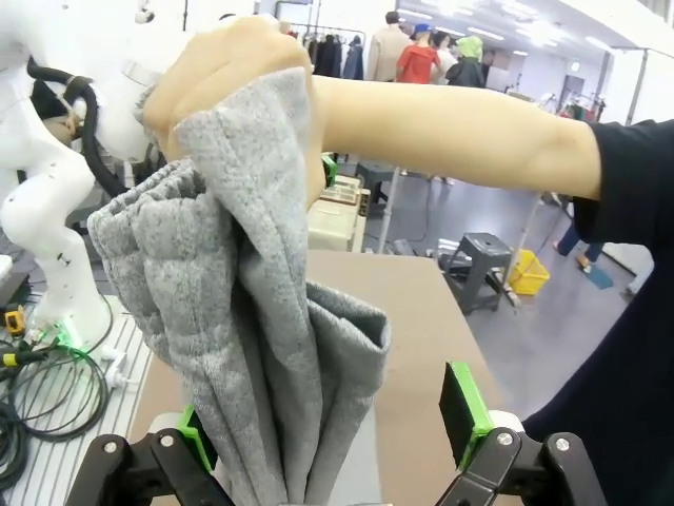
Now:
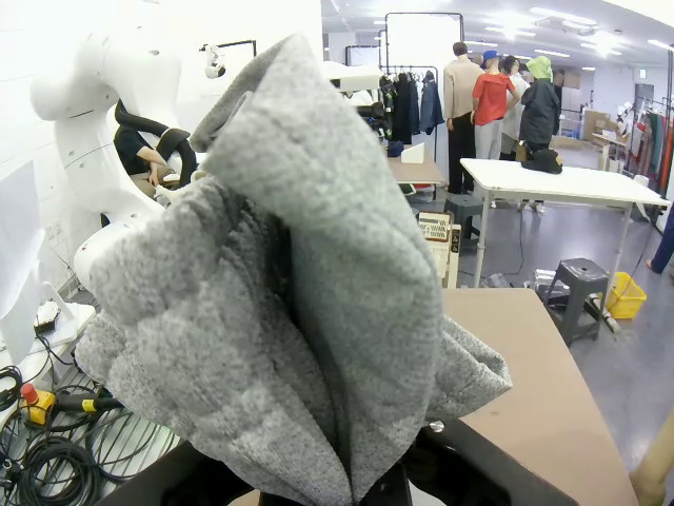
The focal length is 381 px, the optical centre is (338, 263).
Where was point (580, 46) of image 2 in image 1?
[516, 32]
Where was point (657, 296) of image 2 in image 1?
[561, 277]
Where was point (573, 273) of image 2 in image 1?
[476, 246]
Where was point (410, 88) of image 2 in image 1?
[335, 49]
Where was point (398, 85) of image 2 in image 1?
[324, 46]
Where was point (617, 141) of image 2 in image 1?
hidden
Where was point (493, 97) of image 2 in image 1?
[417, 68]
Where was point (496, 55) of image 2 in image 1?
[428, 29]
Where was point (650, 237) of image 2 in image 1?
[559, 221]
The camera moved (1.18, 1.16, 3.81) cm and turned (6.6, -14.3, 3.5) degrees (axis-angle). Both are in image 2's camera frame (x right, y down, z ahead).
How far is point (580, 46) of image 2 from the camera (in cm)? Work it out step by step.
In image 1: (516, 32)
Lens distortion: too large to triangulate
Depth by eye: about 445.5 cm
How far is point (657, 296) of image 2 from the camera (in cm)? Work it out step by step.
In image 1: (561, 277)
Lens distortion: too large to triangulate
Depth by eye: about 215.9 cm
